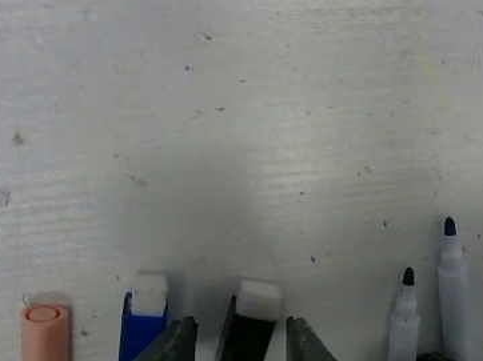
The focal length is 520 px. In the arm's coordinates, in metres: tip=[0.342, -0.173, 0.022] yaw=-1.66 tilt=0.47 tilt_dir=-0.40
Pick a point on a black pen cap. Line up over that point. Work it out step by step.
Black pen cap: pixel (246, 339)
Spot straight below the gripper: (247, 323)
Error right in the image: about -0.001 m
Error up in the image: about -0.005 m
Image right, in the arm's axes = (cos(yaw), sin(yaw)) = (cos(-1.66), sin(-1.66)) = (-0.089, -0.996)
Image up, in the arm's axes = (-sin(yaw), cos(yaw)) = (0.996, -0.089)
Move = error right * image right + error up * image up = -0.001 * (-0.089, -0.996) + (-0.005) * (0.996, -0.089) = (-0.005, 0.001) m
New position = tip + move = (0.342, -0.173) + (-0.005, 0.001) = (0.337, -0.172) m
Distance to move = sqrt((-0.005)^2 + 0.001^2) = 0.005 m
Lined up already (within 0.02 m)? 0.005 < 0.02, so yes
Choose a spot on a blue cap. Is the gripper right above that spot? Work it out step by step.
Blue cap: pixel (142, 321)
Spot straight below the gripper: (247, 323)
Error right in the image: about -0.029 m
Error up in the image: about 0.005 m
Image right, in the arm's axes = (cos(yaw), sin(yaw)) = (cos(-1.66), sin(-1.66)) = (-0.089, -0.996)
Image up, in the arm's axes = (-sin(yaw), cos(yaw)) = (0.996, -0.089)
Move = error right * image right + error up * image up = -0.029 * (-0.089, -0.996) + 0.005 * (0.996, -0.089) = (0.008, 0.028) m
New position = tip + move = (0.342, -0.173) + (0.008, 0.028) = (0.350, -0.145) m
Distance to move = sqrt(0.008^2 + 0.028^2) = 0.029 m
Lined up (within 0.02 m)? 0.029 >= 0.02, so no
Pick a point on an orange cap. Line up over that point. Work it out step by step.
Orange cap: pixel (44, 355)
Spot straight below the gripper: (247, 323)
Error right in the image: about -0.056 m
Error up in the image: about -0.005 m
Image right, in the arm's axes = (cos(yaw), sin(yaw)) = (cos(-1.66), sin(-1.66)) = (-0.089, -0.996)
Image up, in the arm's axes = (-sin(yaw), cos(yaw)) = (0.996, -0.089)
Move = error right * image right + error up * image up = -0.056 * (-0.089, -0.996) + (-0.005) * (0.996, -0.089) = (0.000, 0.056) m
New position = tip + move = (0.342, -0.173) + (0.000, 0.056) = (0.342, -0.117) m
Distance to move = sqrt(0.000^2 + 0.056^2) = 0.056 m
Lined up already (within 0.02 m)? 0.056 >= 0.02, so no
